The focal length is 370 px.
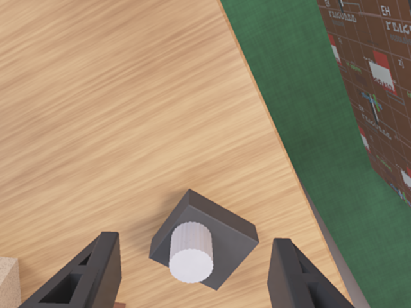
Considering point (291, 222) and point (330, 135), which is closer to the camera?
point (291, 222)

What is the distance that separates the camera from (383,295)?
1.21 metres

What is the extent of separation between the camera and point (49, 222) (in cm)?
28.8

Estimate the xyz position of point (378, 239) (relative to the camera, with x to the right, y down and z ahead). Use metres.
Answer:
(0.526, 0.261, 1.110)

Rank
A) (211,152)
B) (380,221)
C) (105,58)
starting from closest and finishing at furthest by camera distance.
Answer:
(105,58) → (211,152) → (380,221)

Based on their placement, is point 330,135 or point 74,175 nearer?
point 74,175

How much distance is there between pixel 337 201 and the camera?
1.05 m

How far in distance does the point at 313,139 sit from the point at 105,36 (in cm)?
81.4

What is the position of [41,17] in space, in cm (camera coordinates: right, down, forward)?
(-10.1, -8.4, 22.5)

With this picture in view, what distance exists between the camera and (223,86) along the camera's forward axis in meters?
0.25

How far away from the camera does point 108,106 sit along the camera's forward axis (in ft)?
0.82

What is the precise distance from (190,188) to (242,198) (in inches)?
1.63

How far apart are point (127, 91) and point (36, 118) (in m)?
0.07

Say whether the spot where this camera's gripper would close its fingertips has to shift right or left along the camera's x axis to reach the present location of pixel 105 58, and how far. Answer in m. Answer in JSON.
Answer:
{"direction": "left", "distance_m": 0.061}

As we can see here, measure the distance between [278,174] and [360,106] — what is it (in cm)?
66.6

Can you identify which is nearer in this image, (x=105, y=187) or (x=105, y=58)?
(x=105, y=58)

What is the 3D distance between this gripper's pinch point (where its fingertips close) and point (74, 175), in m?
0.17

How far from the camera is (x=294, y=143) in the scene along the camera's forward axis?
969mm

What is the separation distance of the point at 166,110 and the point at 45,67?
8.3cm

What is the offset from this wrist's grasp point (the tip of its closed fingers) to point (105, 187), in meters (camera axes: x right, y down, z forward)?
(-0.072, -0.010, 0.151)

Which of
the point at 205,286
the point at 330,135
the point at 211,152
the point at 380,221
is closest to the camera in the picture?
the point at 211,152

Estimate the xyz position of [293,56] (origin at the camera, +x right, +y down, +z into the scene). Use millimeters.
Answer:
(211, -233, 873)

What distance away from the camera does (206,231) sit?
0.26m

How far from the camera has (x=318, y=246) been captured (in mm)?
305

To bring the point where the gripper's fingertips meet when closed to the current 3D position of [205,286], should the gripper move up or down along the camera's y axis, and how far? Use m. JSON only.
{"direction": "down", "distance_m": 0.080}

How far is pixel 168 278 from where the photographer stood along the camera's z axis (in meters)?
0.32

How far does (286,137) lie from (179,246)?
76.3cm
